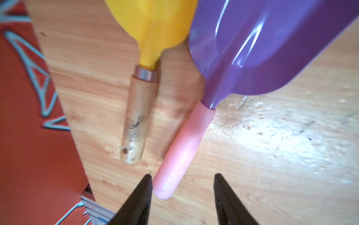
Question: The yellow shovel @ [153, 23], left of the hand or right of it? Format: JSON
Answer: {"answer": "left"}

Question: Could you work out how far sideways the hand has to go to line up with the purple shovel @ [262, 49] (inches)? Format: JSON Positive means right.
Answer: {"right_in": 2.1}

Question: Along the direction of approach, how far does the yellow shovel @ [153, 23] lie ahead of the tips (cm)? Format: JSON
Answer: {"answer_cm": 4.7}

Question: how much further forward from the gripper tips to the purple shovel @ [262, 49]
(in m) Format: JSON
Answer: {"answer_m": 0.029}

